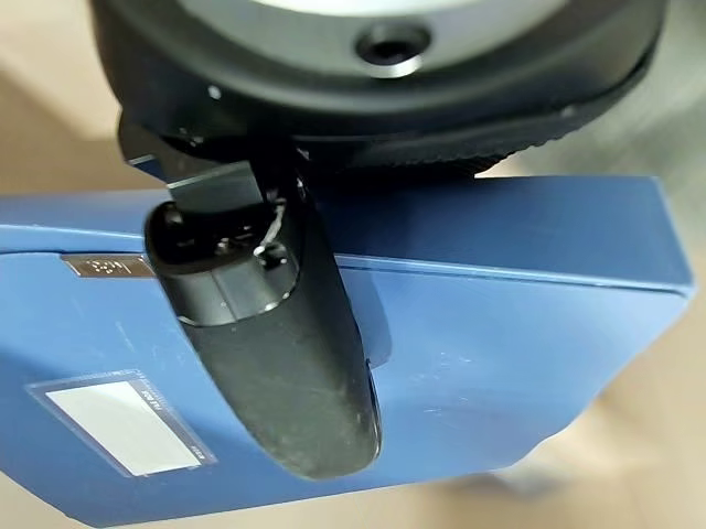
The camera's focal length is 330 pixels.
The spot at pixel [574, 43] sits 0.044 m from the camera.
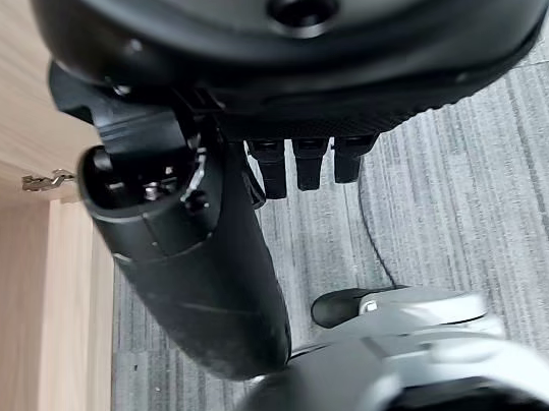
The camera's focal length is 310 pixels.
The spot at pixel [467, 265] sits 0.528 m from the camera.
